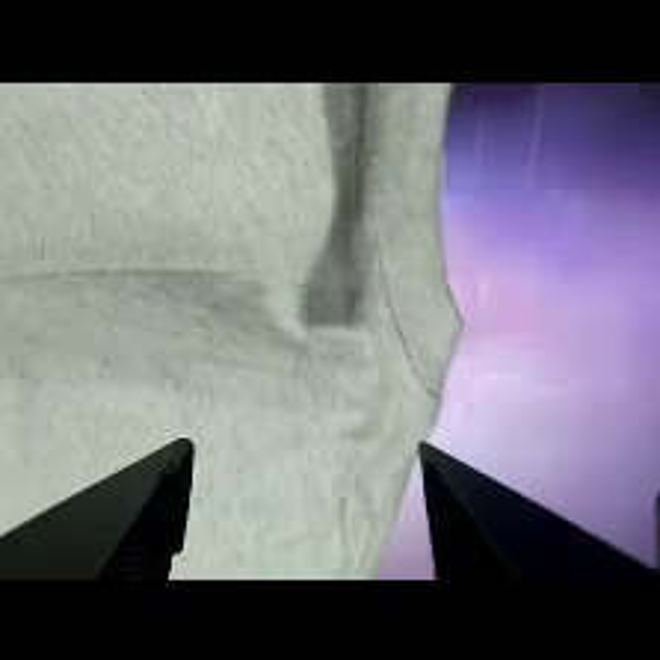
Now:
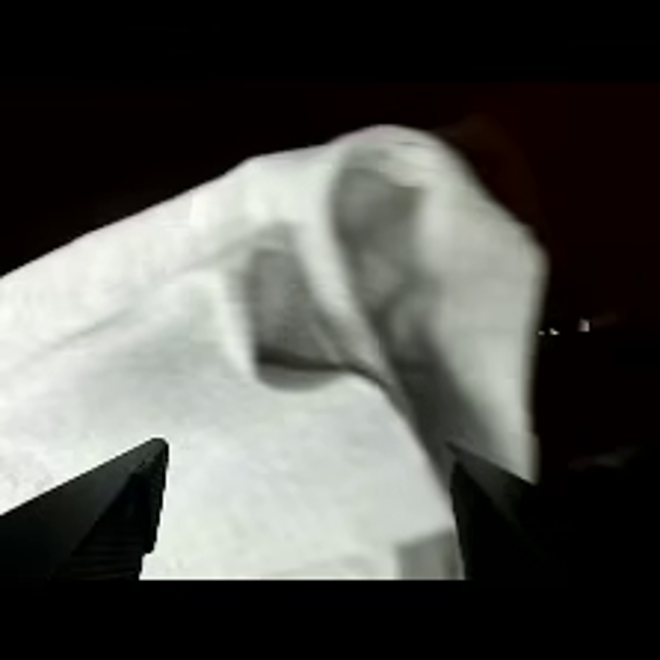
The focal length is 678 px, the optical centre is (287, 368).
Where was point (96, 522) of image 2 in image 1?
on the gripper
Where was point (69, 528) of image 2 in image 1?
on the gripper
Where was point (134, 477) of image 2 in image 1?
on the gripper
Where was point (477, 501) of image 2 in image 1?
on the gripper
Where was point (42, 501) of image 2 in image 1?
on the gripper
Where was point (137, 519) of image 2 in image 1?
on the gripper
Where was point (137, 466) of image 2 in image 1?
on the gripper
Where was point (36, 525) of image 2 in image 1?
on the gripper
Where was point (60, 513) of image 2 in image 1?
on the gripper
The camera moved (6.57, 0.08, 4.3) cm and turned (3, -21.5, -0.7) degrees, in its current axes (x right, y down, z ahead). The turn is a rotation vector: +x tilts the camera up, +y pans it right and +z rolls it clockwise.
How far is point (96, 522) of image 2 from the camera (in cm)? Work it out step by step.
In image 1: it moves with the camera, so can't triangulate
Depth by eye ≈ 12.3 cm
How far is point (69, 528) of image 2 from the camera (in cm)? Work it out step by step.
In image 1: it moves with the camera, so can't triangulate
Depth by eye ≈ 11.6 cm
